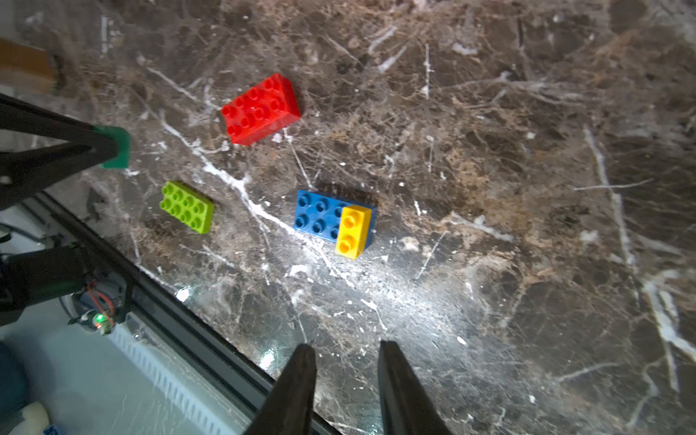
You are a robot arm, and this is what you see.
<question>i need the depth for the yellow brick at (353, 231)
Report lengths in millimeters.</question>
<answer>166 mm</answer>
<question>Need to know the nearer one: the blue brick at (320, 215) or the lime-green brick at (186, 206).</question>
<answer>The blue brick</answer>
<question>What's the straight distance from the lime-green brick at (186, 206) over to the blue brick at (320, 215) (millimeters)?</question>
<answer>164 mm</answer>
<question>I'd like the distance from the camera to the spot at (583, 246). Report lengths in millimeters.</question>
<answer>153 mm</answer>
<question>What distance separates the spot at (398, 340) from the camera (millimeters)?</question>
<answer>205 mm</answer>
